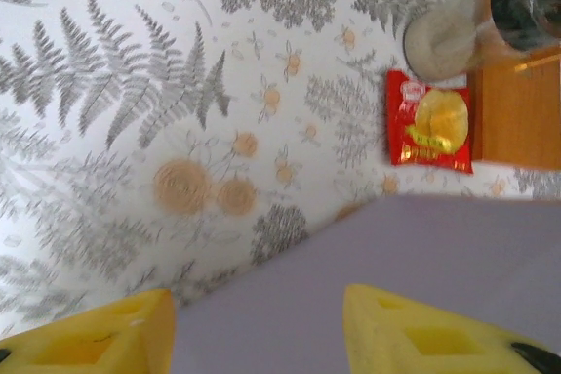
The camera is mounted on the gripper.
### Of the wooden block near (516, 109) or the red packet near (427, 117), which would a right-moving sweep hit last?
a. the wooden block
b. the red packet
a.

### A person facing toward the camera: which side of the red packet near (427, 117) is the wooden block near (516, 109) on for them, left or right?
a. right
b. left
b.

